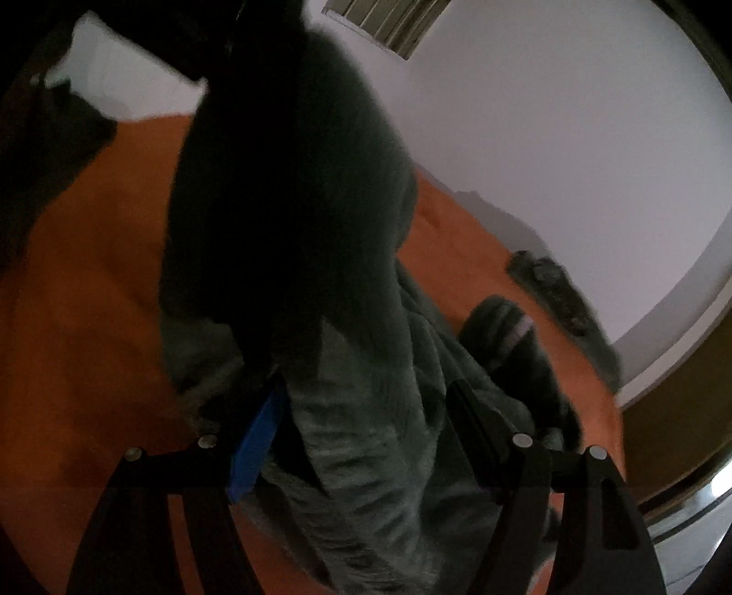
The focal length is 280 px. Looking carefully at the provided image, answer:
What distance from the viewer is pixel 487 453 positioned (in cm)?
7.7

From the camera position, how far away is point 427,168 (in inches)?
43.38

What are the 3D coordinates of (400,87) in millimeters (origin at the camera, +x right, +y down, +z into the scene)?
(160, -1020, 979)

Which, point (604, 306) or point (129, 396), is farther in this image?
point (604, 306)

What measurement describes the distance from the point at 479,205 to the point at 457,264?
2.351 ft

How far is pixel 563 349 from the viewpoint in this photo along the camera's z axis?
554mm

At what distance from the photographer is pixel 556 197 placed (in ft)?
2.873

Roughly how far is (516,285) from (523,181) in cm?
61.9

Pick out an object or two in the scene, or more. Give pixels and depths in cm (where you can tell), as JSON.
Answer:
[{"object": "sweater", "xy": [366, 458]}, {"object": "folded dark garment", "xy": [563, 302], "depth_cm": 65.0}]

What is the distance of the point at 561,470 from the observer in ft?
0.207

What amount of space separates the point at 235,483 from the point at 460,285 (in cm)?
45.9

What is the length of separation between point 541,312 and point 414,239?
40.2cm

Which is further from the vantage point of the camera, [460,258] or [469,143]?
[469,143]

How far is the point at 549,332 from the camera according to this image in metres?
0.561

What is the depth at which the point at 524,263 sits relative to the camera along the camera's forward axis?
2.337ft

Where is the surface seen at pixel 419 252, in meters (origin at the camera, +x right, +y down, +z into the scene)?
(0.092, -0.099, 0.465)

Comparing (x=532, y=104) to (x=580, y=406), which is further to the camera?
(x=532, y=104)

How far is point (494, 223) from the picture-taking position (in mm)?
1044
